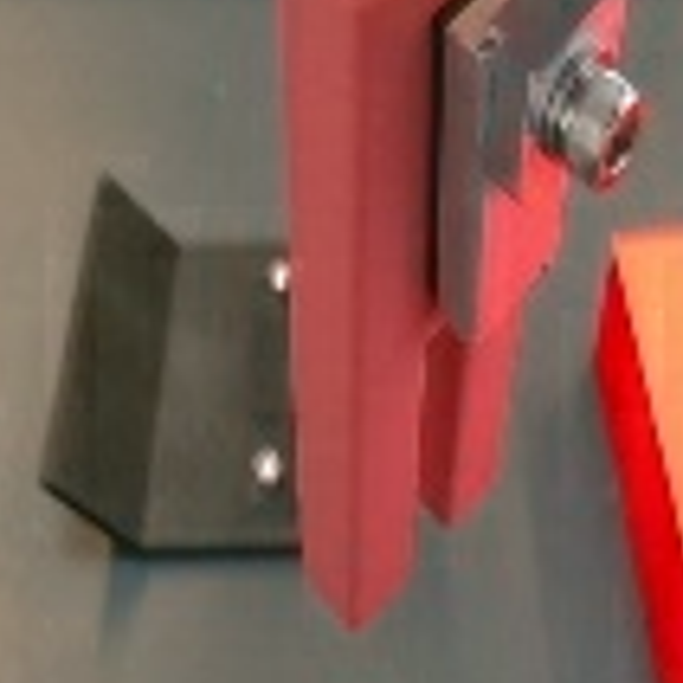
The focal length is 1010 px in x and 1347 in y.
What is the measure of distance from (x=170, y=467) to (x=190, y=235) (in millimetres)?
103

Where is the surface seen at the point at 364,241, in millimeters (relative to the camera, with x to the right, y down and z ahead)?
(3, -10, 138)

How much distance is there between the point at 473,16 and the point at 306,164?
2.7 centimetres

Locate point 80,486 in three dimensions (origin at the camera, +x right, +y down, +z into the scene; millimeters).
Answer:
(-90, 38, 351)

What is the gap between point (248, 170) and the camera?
47.8 centimetres

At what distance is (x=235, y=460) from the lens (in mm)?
381

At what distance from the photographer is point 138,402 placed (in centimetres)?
38.8

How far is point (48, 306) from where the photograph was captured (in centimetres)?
43.8

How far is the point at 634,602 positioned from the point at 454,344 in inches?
8.04

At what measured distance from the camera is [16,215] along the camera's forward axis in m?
0.47

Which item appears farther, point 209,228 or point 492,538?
point 209,228

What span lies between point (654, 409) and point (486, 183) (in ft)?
0.71

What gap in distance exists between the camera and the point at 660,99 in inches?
19.40

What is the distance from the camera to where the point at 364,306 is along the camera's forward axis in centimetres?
14.5

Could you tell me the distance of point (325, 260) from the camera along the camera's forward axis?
0.14 metres

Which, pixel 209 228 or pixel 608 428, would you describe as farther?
pixel 209 228

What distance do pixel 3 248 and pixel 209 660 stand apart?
0.626 feet

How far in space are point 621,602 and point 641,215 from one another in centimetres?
15.6

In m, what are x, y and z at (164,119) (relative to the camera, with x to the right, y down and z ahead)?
(-0.086, -0.081, 0.500)

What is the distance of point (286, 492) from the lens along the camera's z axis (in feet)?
1.22
